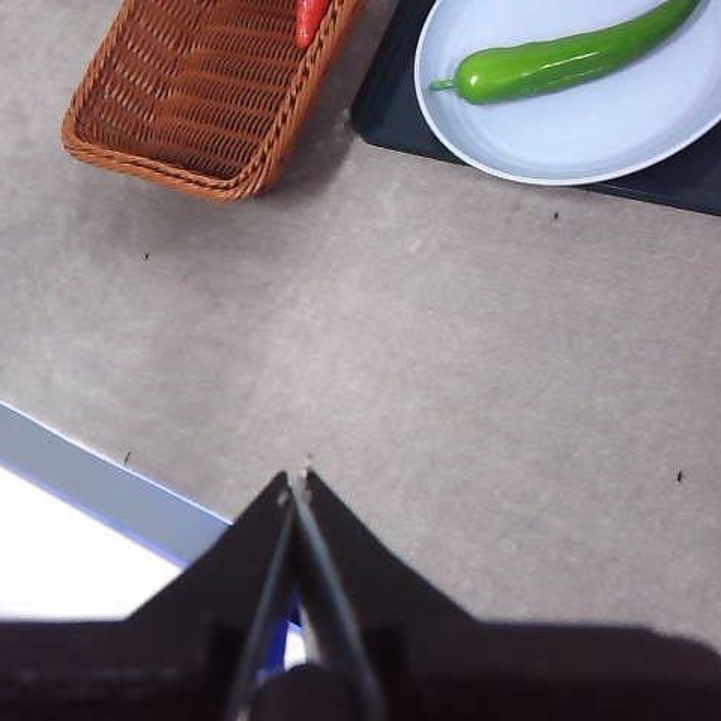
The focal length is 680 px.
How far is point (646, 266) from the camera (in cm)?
38.6
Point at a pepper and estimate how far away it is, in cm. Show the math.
Pixel: (567, 60)
Endpoints: (562, 37), (574, 84)
Size in pixels = sqrt((574 - 562)^2 + (84 - 37)^2) = 49 px
Physical size: about 2.8 cm
Distance = focal length * physical size / size in pixels = 680 * 2.8 / 49 = 38.9 cm
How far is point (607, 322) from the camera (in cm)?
38.5
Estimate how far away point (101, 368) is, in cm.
51.9
